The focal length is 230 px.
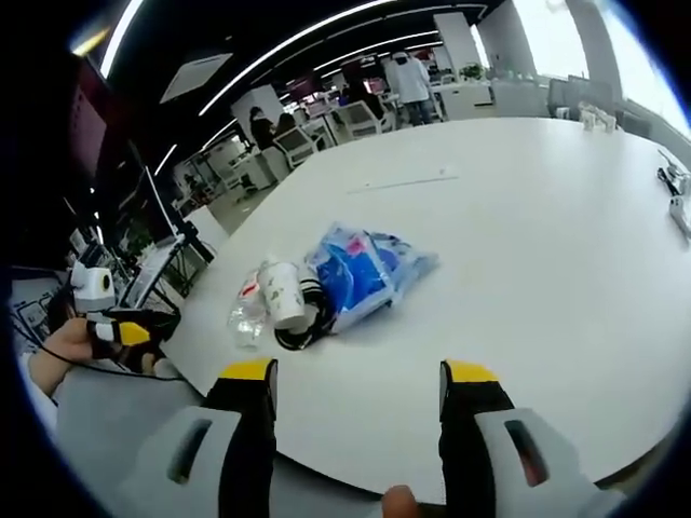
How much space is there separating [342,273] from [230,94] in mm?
6261

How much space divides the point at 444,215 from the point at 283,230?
40.9 centimetres

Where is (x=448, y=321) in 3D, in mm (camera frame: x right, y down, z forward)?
(111, 71, 250)

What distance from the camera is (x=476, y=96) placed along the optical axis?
2.04 meters

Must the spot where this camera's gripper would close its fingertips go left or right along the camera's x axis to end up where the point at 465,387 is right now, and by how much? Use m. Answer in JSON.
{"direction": "right", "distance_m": 0.034}

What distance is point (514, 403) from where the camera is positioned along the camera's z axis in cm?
15.1

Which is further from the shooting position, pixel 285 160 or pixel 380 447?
pixel 285 160

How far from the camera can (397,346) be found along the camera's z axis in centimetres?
25.2

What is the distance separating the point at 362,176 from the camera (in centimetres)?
65.1

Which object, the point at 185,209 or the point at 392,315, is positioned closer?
the point at 392,315

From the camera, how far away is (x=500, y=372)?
0.18 meters

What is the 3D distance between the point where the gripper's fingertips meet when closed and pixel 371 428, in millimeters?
135

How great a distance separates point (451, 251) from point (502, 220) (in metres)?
0.12

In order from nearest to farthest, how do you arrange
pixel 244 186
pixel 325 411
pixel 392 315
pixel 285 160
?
pixel 325 411 < pixel 392 315 < pixel 285 160 < pixel 244 186

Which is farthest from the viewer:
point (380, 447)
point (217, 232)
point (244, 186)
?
point (244, 186)

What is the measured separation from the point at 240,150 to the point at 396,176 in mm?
5410

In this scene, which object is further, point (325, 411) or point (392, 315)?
point (392, 315)

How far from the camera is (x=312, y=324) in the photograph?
309 millimetres

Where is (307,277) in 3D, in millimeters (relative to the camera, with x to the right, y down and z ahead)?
(-88, 29, 408)

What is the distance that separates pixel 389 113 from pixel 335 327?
2933mm

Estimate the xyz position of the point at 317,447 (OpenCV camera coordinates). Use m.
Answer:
(-0.042, 0.207, 0.190)

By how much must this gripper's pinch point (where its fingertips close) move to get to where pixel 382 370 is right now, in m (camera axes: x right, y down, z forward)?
(0.020, 0.069, 0.110)

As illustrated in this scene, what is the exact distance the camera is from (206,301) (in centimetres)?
49.8

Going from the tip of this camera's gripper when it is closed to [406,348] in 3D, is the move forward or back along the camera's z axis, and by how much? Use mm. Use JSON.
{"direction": "forward", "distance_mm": 119}

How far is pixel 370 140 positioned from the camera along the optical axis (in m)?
0.94

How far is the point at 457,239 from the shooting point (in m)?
0.34

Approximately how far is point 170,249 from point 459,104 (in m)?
3.21
